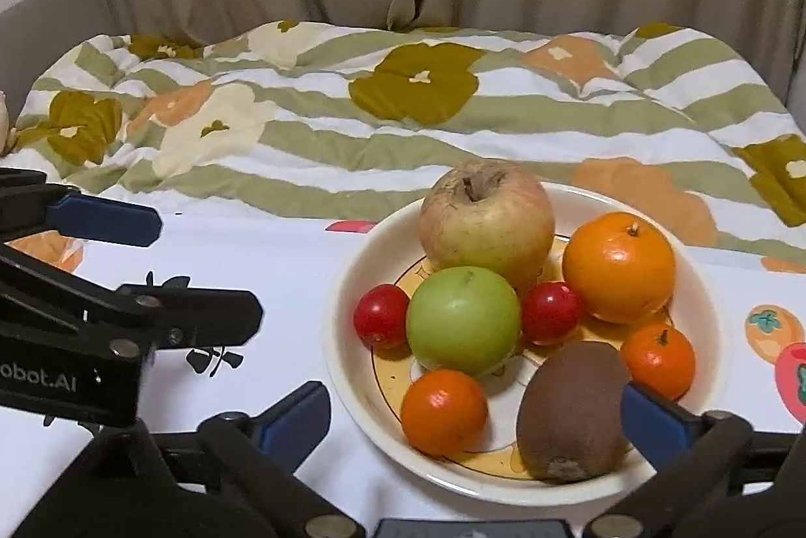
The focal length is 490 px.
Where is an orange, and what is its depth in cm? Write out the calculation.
Location: (618, 261)
Endpoints: (588, 222), (654, 312)
Span in pixels = sqrt((654 - 588)^2 + (312 - 222)^2) = 112 px
Real span ≈ 5.7 cm
Distance from the camera = focal length * real span / span in pixels = 490 * 5.7 / 112 = 24.9 cm
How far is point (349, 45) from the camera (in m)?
0.982
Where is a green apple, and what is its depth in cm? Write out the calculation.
Location: (465, 313)
Endpoints: (407, 311), (520, 328)
Span in pixels = sqrt((520 - 407)^2 + (328 - 311)^2) = 114 px
Real span ≈ 5.1 cm
Distance from the camera = focal length * real span / span in pixels = 490 * 5.1 / 114 = 21.9 cm
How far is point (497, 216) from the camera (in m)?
0.231
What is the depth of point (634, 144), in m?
0.693
